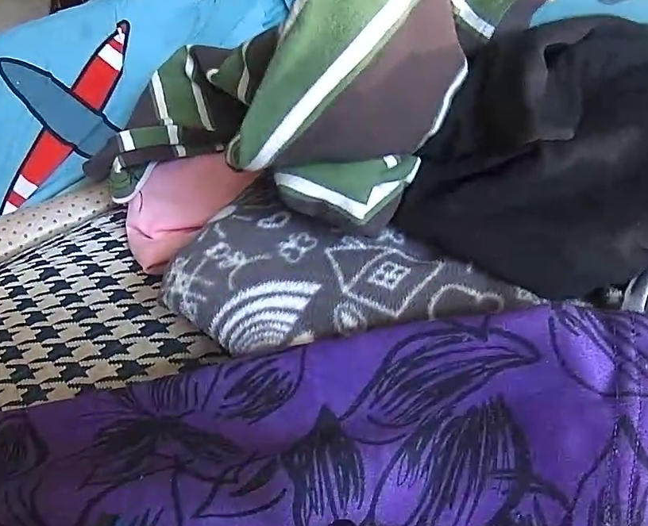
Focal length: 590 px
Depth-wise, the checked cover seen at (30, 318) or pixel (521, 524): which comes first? pixel (521, 524)
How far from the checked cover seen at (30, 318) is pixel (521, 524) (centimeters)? 30.8cm
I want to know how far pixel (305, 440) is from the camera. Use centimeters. 21.7cm
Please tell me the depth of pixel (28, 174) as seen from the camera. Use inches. 17.8in
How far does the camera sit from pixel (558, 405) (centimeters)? 19.1cm
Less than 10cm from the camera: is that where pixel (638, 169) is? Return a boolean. false
